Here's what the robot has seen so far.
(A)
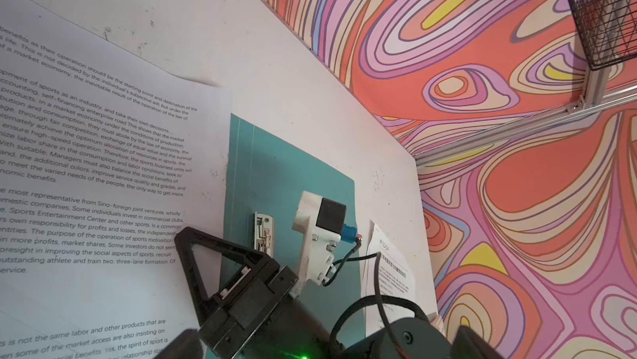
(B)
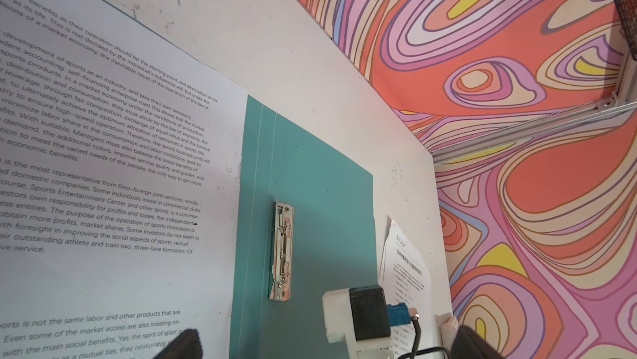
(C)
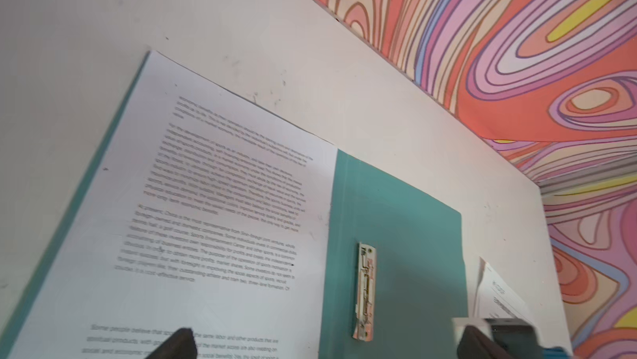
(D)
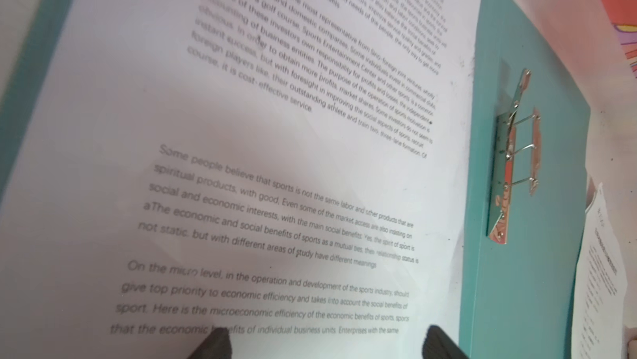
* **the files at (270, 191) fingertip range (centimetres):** 6.0
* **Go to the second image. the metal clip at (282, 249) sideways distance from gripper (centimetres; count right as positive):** -4.1
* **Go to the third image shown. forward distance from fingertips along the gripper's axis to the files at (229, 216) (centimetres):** 15.2
